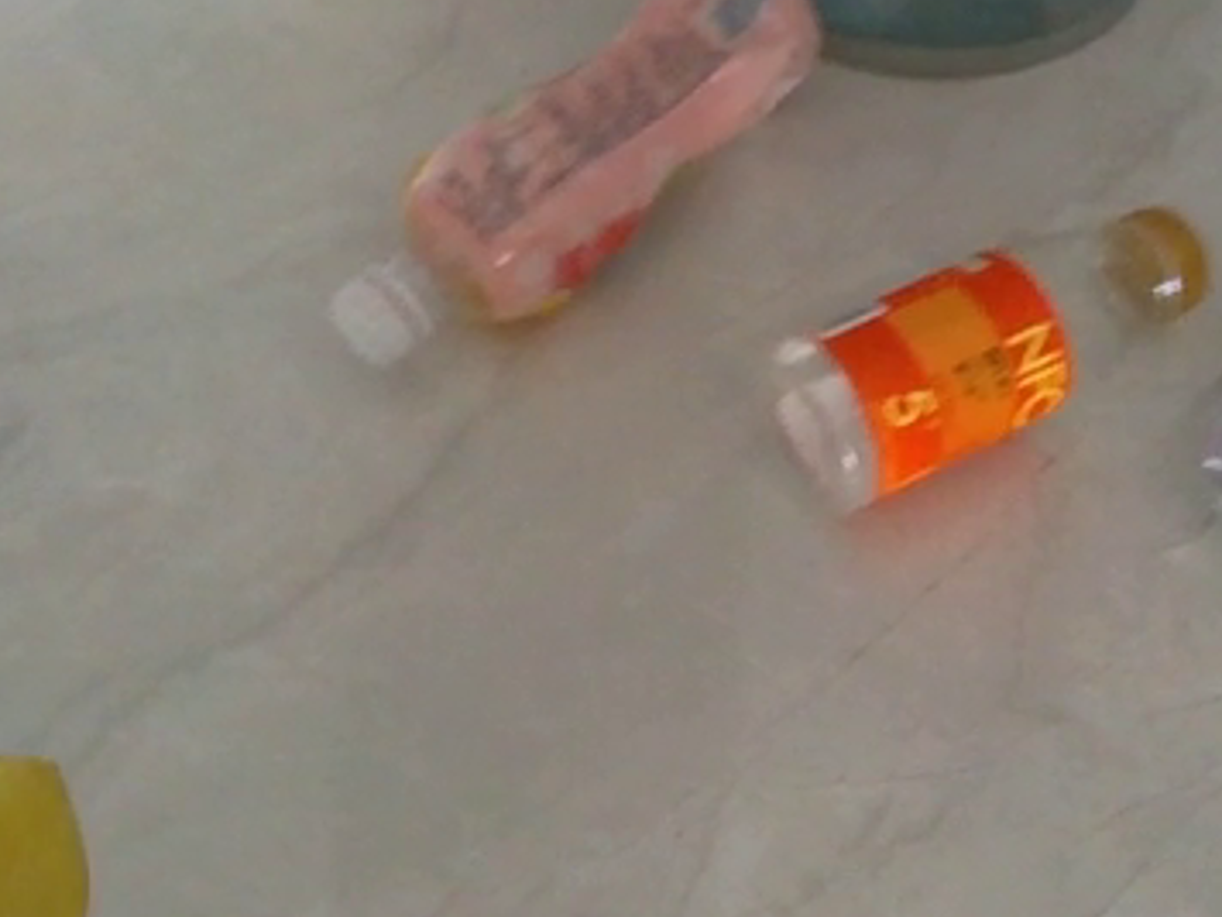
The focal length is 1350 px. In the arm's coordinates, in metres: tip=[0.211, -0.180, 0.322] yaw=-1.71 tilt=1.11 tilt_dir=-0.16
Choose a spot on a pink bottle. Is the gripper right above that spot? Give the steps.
Pink bottle: at (537, 194)
Spot straight below the gripper: below the image
Error right in the image ≈ -0.061 m
Error up in the image ≈ 0.277 m
Image right, in the arm's axes = (cos(yaw), sin(yaw)) = (cos(-1.71), sin(-1.71)) = (-0.139, -0.990)
Image up, in the arm's axes = (-sin(yaw), cos(yaw)) = (0.990, -0.139)
Move = error right · image right + error up · image up = -0.061 · (-0.139, -0.990) + 0.277 · (0.990, -0.139) = (0.283, 0.022) m
New position = tip + move = (0.211, -0.180) + (0.283, 0.022) = (0.494, -0.158) m
Distance to move = √(0.283² + 0.022²) = 0.284 m
Lined up (within 0.02 m)? 0.284 ≥ 0.02, so no
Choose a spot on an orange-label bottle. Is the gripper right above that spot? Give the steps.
Orange-label bottle: at (955, 358)
Spot straight below the gripper: below the image
Error right in the image ≈ 0.071 m
Error up in the image ≈ 0.212 m
Image right, in the arm's axes = (cos(yaw), sin(yaw)) = (cos(-1.71), sin(-1.71)) = (-0.139, -0.990)
Image up, in the arm's axes = (-sin(yaw), cos(yaw)) = (0.990, -0.139)
Move = error right · image right + error up · image up = 0.071 · (-0.139, -0.990) + 0.212 · (0.990, -0.139) = (0.200, -0.100) m
New position = tip + move = (0.211, -0.180) + (0.200, -0.100) = (0.411, -0.280) m
Distance to move = √(0.200² + (-0.100)²) = 0.224 m
Lined up (within 0.02 m)? 0.224 ≥ 0.02, so no
